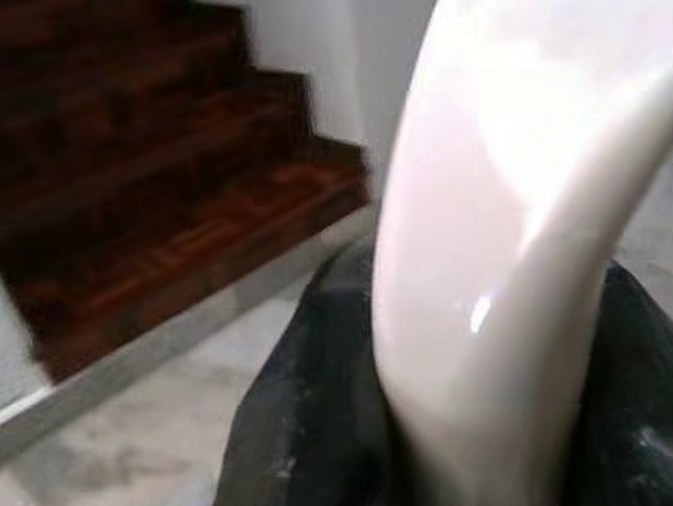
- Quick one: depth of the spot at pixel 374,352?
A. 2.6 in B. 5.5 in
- A
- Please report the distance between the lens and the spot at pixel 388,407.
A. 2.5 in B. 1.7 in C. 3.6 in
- A
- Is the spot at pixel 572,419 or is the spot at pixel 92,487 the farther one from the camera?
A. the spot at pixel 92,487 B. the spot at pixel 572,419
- A
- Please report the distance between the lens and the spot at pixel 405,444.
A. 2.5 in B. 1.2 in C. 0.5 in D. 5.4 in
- A
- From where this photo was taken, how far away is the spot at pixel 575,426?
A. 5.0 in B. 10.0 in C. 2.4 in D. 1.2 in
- C
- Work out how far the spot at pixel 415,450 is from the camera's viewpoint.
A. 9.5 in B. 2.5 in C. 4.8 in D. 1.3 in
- B
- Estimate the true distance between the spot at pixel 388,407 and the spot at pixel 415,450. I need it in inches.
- 0.2 in
